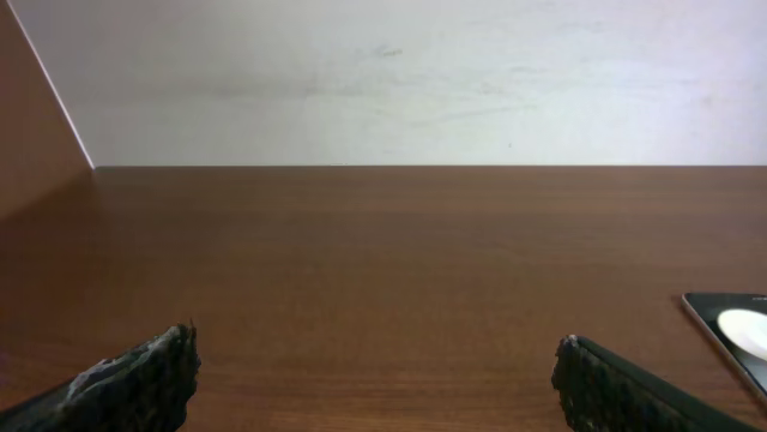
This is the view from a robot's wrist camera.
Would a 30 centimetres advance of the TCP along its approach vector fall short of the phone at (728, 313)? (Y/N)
N
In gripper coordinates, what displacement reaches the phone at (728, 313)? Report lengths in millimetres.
right by 290 millimetres; down by 143 millimetres; forward by 185 millimetres
